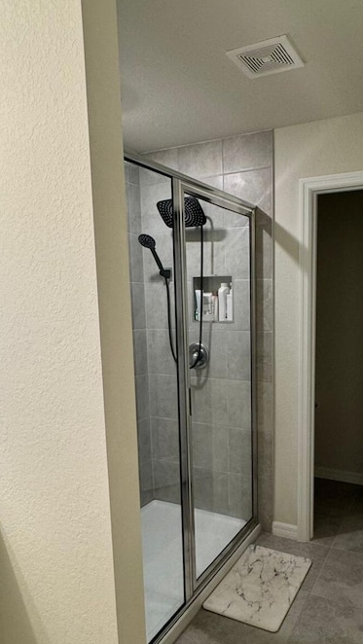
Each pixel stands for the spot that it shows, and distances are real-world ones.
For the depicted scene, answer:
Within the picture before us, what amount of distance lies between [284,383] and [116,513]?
1561 millimetres

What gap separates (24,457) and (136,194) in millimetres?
1266

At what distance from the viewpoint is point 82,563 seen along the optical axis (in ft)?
3.92

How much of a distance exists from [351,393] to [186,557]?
187 cm

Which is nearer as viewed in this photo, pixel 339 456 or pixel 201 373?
pixel 201 373

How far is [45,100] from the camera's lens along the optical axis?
1.13 meters

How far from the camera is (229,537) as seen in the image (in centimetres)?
245

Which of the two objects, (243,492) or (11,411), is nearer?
(11,411)

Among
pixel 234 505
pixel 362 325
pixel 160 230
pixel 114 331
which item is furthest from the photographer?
pixel 362 325

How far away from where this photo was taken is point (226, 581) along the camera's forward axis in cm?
219

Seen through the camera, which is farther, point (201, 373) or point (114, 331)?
point (201, 373)

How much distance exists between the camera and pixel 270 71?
6.11 feet

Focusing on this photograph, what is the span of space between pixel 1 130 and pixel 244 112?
1377 mm

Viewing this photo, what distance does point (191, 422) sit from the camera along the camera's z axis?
6.87 ft

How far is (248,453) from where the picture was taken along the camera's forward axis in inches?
103

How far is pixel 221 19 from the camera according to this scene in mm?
1543

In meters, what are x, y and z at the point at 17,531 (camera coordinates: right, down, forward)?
(-0.48, 0.62, 1.34)

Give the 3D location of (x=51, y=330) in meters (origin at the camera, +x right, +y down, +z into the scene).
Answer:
(-0.32, 0.03, 1.18)

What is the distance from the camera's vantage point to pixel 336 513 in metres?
2.83

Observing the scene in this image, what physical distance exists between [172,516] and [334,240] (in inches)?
88.9

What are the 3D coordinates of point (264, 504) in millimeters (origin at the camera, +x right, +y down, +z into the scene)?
(508, 1119, 2620)

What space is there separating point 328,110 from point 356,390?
1.96m

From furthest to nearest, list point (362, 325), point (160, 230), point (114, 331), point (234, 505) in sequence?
point (362, 325), point (234, 505), point (160, 230), point (114, 331)
